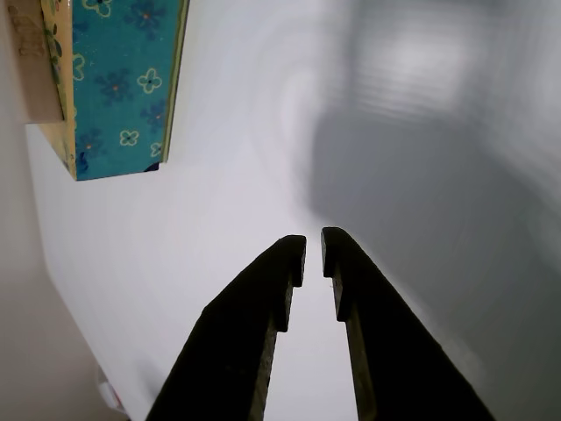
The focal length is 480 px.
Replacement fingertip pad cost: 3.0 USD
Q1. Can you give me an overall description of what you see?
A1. I see a smooth, pale surface with soft reflections and grey shadowy areas on the right. A teal box-like object with a flower pattern sits at the upper left, with a plain tan piece beside it. My two dark gripper fingers reach up from the bottom of the view.

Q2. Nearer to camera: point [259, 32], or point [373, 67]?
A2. point [373, 67]

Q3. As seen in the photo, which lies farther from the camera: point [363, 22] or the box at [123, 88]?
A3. box at [123, 88]

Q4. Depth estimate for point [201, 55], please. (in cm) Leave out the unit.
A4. 20.3

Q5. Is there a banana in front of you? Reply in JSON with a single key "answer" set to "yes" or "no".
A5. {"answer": "no"}

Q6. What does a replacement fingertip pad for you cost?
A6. A replacement fingertip pad costs 3.0 USD.

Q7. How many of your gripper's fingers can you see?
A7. I can see two of my gripper's fingers.

